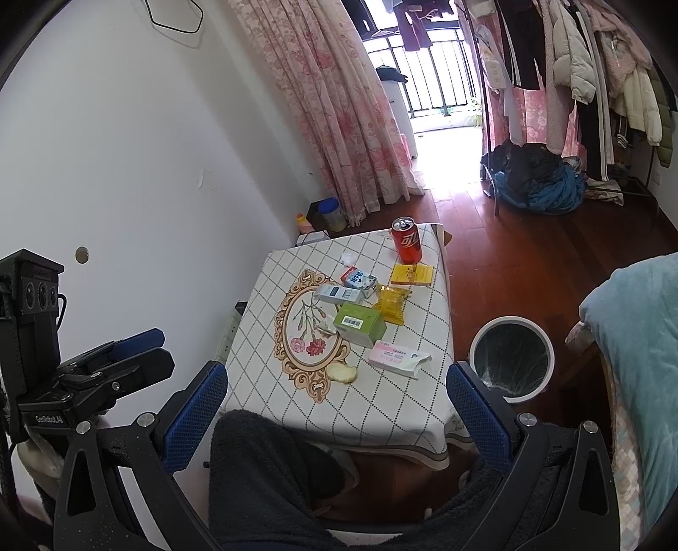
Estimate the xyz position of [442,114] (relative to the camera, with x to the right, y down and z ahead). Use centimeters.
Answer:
(114.5, -188.5, 222.0)

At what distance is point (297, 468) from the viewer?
43.8cm

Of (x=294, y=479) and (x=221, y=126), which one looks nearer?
(x=294, y=479)

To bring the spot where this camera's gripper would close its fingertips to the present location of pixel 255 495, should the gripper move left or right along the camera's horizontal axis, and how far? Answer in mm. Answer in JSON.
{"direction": "left", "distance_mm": 138}

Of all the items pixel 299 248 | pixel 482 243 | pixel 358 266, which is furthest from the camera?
pixel 482 243

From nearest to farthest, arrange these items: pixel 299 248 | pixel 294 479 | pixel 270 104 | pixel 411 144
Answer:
pixel 294 479 < pixel 299 248 < pixel 270 104 < pixel 411 144

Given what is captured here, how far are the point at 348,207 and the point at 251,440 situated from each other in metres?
1.329

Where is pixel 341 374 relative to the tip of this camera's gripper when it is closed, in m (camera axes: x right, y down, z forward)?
(0.009, 0.140, 0.385)

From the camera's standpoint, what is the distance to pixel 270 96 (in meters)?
1.217

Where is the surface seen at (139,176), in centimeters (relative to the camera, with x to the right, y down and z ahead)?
(-62.2, -35.3, 59.4)

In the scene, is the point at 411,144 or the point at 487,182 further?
the point at 411,144

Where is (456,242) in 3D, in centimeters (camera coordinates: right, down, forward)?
(59.3, -22.7, 119.5)

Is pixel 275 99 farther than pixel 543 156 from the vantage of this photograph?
Yes

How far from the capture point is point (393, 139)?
1.268 meters

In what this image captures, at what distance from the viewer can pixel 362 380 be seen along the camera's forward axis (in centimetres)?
50.1

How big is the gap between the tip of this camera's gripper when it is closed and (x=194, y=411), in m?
0.074

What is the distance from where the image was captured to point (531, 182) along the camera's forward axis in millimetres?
968

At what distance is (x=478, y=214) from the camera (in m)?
1.258

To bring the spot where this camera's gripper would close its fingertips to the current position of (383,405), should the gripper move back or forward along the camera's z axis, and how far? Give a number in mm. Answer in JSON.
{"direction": "forward", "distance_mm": 324}

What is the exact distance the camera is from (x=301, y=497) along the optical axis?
36.3cm

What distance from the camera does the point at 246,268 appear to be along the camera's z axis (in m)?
1.097

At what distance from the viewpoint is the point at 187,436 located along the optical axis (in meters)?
0.069

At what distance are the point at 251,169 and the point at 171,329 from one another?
0.879 m

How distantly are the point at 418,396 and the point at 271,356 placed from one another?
13.85 inches

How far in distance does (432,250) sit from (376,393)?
1.255 ft

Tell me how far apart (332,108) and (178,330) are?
3.856 ft

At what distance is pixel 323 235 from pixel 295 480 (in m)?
1.203
